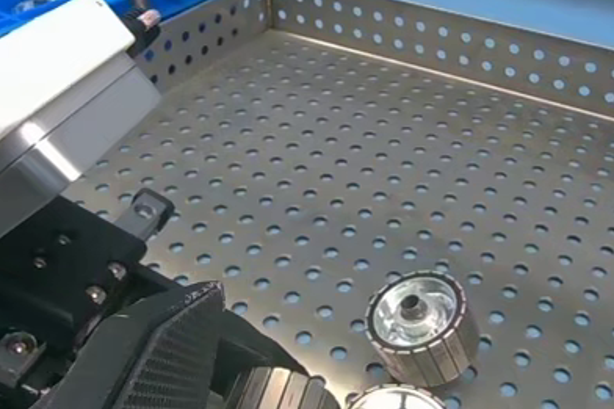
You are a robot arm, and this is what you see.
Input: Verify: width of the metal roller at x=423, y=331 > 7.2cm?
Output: No
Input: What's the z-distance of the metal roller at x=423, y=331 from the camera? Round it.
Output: Approximately 22cm
